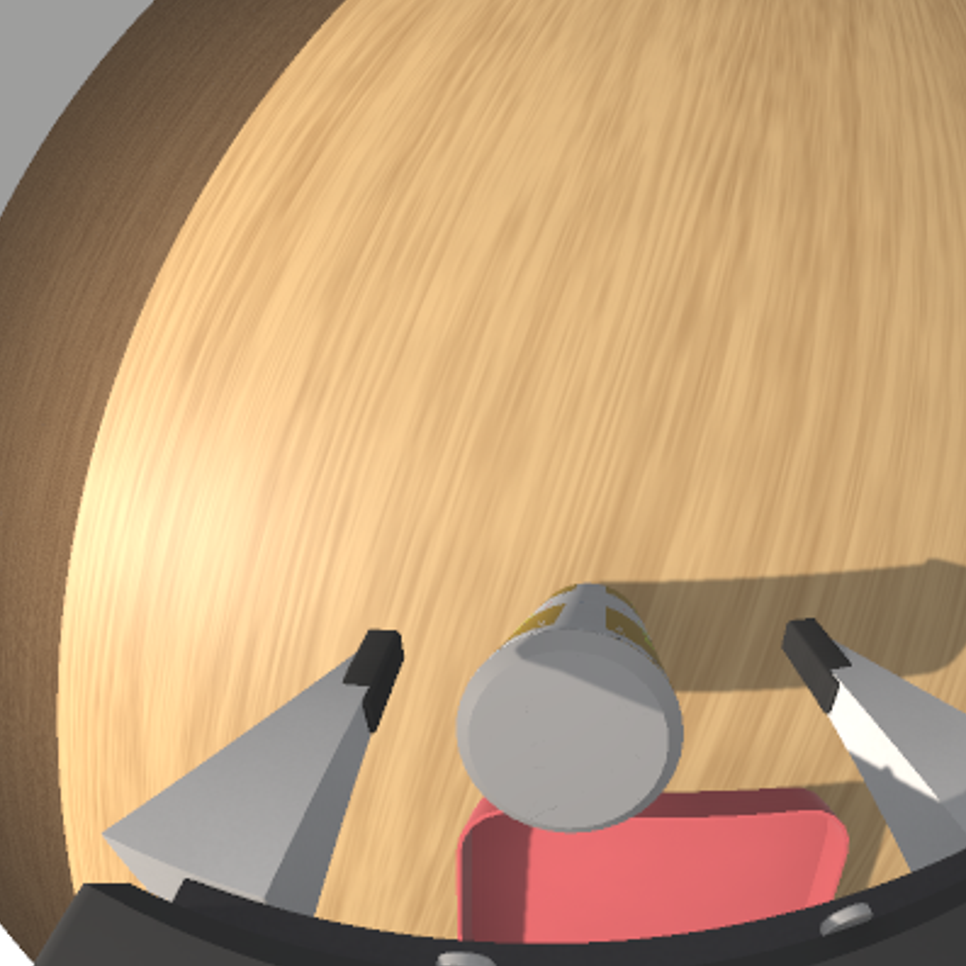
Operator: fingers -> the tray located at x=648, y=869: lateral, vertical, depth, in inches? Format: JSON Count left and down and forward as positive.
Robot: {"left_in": -1.6, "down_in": 7.9, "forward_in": 2.5}
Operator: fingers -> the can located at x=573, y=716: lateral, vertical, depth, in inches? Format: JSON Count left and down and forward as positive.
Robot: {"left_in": 0.2, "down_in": 0.9, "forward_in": 0.2}
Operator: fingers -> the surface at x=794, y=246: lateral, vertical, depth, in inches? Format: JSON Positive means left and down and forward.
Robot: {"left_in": -5.1, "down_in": -4.3, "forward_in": 7.6}
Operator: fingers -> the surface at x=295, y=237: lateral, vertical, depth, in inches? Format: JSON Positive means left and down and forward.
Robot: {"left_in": 6.8, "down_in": -4.9, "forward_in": 9.3}
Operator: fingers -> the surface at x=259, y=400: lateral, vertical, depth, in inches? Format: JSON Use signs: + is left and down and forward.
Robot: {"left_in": 7.1, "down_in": -0.9, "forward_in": 7.5}
